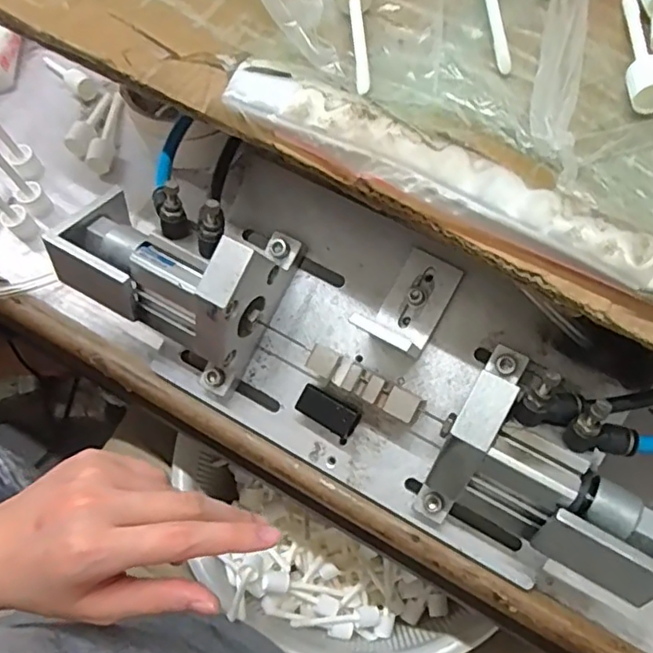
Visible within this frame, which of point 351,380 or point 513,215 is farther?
point 351,380

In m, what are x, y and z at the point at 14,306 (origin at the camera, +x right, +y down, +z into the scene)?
(-0.223, -0.013, 0.438)

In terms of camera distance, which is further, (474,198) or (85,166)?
(85,166)

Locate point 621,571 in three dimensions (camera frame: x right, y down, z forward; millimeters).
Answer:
(143, 119, 265)

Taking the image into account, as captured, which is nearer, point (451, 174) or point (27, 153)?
point (451, 174)

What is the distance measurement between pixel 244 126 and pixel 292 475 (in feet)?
0.686

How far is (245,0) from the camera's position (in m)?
0.346

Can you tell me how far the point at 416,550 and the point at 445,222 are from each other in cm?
20.4

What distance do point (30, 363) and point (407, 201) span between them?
1.020m

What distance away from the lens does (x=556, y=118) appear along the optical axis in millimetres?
276

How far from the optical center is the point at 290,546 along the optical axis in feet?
1.768

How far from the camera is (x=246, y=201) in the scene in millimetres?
393

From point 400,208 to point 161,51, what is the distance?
0.166m

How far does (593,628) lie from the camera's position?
32.0 cm

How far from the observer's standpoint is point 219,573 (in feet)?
1.723

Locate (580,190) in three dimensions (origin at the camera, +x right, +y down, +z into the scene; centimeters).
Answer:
(12.2, -6.4, 27.4)

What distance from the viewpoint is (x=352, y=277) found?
0.373 m

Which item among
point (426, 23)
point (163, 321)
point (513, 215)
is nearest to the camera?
point (513, 215)

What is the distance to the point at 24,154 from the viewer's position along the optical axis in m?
0.484

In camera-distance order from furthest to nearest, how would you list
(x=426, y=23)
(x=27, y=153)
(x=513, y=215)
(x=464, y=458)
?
1. (x=27, y=153)
2. (x=426, y=23)
3. (x=464, y=458)
4. (x=513, y=215)

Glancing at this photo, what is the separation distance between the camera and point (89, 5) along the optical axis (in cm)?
35.6

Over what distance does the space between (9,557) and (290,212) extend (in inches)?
9.68

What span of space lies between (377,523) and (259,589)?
0.219m
